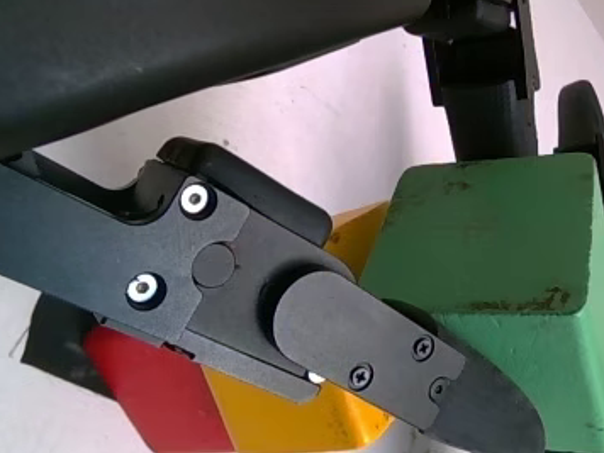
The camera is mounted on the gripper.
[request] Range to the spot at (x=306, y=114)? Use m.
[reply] approximately 0.294 m
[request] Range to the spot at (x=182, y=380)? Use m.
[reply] approximately 0.183 m
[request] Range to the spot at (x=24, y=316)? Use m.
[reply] approximately 0.190 m
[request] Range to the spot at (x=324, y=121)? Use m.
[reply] approximately 0.303 m
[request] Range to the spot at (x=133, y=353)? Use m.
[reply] approximately 0.188 m
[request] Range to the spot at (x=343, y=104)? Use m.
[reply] approximately 0.316 m
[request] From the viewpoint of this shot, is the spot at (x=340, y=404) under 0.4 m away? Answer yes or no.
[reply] yes
